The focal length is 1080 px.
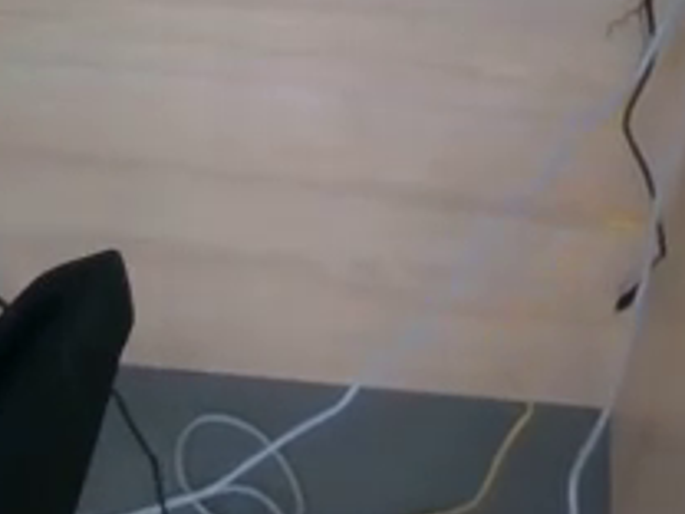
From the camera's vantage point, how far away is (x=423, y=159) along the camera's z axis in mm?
1017

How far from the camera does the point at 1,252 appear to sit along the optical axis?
117.1cm

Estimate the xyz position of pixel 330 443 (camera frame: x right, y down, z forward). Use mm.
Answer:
(-8, 213, 1228)

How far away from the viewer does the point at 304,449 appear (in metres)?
1.223

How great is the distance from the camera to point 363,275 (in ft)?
3.734

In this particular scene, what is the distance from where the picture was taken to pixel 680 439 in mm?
877

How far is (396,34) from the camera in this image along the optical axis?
3.030ft

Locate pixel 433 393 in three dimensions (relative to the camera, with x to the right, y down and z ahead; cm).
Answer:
(11.0, 16.3, 126.6)

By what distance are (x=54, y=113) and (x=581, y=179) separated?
0.483 metres

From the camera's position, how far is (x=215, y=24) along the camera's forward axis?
94.0cm

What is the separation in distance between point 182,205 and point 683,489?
1.802 feet

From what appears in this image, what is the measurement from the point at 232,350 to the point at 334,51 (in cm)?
43.2

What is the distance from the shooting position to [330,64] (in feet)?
3.131

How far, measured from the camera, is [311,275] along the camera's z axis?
114.7cm

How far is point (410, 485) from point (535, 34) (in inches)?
20.83

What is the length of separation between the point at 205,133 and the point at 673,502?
20.90 inches

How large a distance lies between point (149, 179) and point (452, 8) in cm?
35.0

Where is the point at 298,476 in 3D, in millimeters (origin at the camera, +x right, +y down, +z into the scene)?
(-44, 245, 1202)
